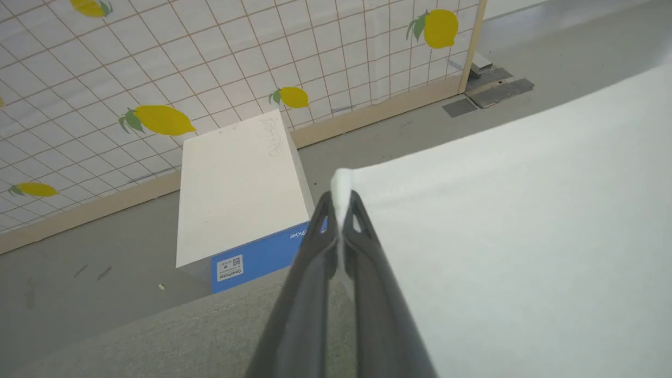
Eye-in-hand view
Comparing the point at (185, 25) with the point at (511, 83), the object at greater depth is the point at (511, 83).
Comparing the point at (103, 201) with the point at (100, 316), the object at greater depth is the point at (103, 201).
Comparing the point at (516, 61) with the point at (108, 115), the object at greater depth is the point at (516, 61).
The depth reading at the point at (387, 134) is 69.0 centimetres.
